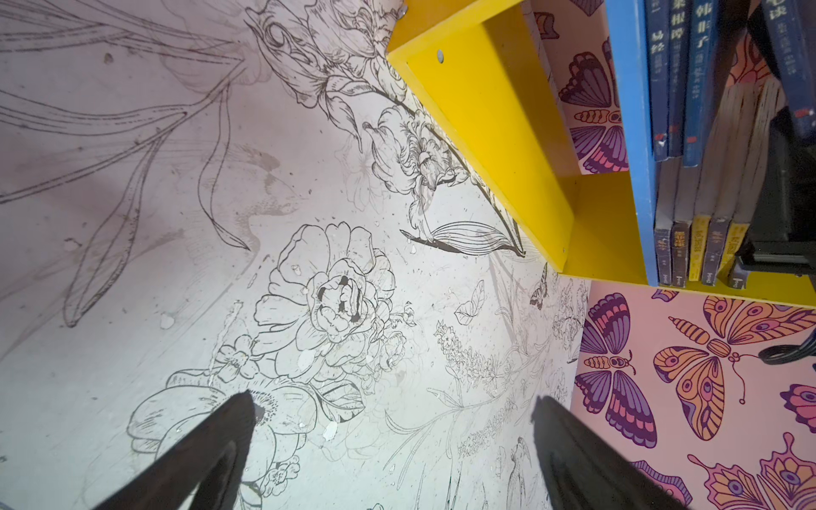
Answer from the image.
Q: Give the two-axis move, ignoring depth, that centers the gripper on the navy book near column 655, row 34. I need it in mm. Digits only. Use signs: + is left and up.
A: -153, 117
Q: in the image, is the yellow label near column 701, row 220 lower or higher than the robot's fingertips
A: higher
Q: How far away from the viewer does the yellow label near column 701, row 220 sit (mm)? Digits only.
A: 291
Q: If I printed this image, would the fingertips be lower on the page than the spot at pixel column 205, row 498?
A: no
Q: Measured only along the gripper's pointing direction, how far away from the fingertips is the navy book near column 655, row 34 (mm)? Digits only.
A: 134
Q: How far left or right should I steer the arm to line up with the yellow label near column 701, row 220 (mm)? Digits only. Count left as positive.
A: -319
